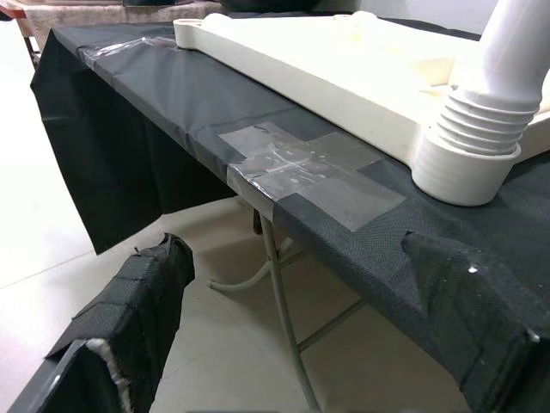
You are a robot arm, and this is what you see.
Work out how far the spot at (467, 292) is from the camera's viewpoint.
Looks like 75 millimetres.
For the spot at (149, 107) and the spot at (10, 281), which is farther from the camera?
the spot at (10, 281)
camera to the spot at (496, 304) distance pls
It's roughly 67 millimetres from the lens.
